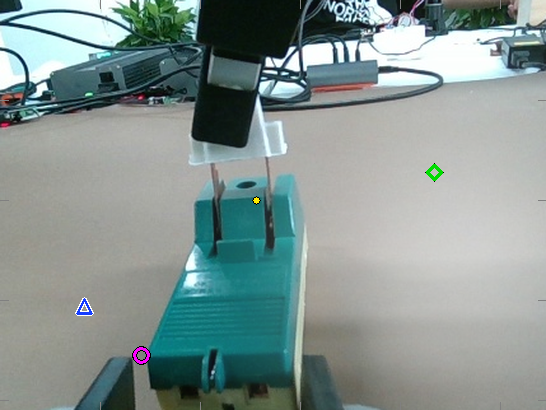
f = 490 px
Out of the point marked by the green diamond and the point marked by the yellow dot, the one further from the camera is the point marked by the green diamond.
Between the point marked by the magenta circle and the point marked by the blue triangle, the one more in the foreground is the point marked by the magenta circle.
